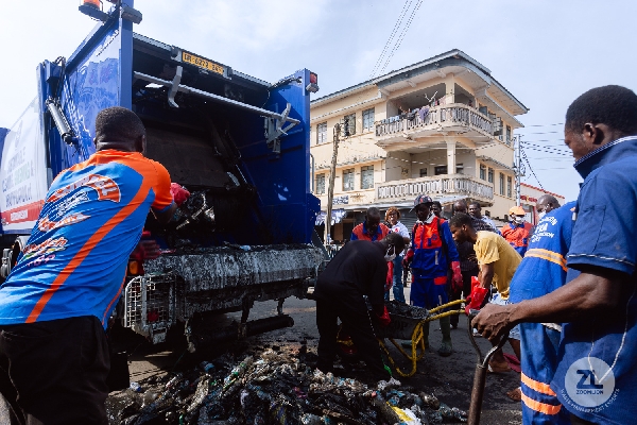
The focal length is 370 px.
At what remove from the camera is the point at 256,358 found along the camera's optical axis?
329 centimetres

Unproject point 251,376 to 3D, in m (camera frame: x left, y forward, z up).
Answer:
(0.50, 2.74, -1.22)

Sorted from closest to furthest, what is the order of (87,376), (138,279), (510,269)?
1. (87,376)
2. (138,279)
3. (510,269)

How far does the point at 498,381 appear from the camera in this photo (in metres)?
3.25

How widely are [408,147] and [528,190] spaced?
1235 centimetres

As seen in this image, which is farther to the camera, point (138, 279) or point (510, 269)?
point (510, 269)

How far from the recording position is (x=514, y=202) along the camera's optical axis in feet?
69.6

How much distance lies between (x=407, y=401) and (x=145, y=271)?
2069 mm

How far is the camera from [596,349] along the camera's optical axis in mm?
1064

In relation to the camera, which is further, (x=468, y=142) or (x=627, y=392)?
(x=468, y=142)

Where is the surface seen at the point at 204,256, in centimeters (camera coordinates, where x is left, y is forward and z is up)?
(90, 293, -35)

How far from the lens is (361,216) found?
19.2 metres

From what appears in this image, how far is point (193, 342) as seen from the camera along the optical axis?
2770 millimetres

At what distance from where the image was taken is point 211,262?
9.61 ft

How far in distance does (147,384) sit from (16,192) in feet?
12.7

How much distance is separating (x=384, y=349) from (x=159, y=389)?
1845 millimetres

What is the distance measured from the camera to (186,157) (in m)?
4.50

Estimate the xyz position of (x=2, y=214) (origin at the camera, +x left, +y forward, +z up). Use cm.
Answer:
(515, 603, -3)

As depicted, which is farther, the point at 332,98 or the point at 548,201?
the point at 332,98

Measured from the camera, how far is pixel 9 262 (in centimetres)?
434

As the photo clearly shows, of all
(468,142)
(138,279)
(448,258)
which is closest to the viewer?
(138,279)

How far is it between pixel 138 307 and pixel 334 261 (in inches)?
62.9

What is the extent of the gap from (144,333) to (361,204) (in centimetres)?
1669
